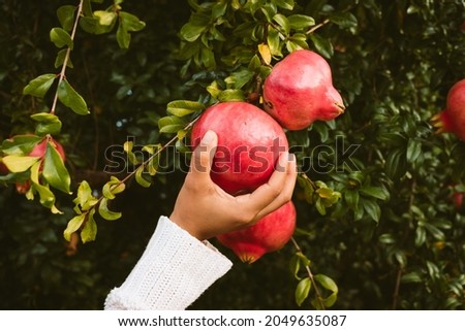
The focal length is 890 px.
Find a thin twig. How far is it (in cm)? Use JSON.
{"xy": [310, 276], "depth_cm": 100.2}
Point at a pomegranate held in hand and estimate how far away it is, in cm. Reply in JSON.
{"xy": [241, 144], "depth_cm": 80.2}
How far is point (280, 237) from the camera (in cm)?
94.6
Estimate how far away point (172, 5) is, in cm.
120.4
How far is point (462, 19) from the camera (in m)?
1.15
